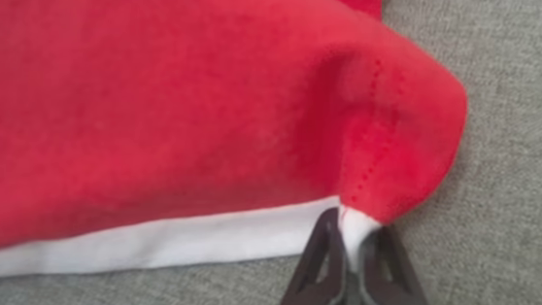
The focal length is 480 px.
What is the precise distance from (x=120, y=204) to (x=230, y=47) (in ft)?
0.121

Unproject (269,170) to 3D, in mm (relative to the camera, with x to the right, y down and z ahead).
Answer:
(0, 3, 91)

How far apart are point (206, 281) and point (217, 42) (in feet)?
0.146

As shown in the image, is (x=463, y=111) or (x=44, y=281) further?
(x=44, y=281)

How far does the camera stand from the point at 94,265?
10.4 centimetres

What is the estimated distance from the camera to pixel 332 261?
0.081 m

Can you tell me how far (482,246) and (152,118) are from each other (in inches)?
2.52

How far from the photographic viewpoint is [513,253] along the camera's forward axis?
7.5cm

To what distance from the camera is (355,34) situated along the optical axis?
85mm

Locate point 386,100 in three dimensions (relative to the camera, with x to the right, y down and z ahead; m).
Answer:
(0.021, -0.010, 0.085)

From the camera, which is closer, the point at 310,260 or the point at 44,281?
the point at 310,260

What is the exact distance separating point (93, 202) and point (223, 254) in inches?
1.04

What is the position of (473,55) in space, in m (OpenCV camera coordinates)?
(0.044, -0.022, 0.100)

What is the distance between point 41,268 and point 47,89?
0.119 ft

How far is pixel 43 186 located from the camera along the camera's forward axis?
0.337 feet

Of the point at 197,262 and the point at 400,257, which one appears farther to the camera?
the point at 197,262

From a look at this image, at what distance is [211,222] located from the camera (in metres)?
0.099

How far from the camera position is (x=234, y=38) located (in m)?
0.090

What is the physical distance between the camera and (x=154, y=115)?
9.5 cm

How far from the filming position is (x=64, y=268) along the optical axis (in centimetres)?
10.6

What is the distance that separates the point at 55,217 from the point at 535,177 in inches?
3.64
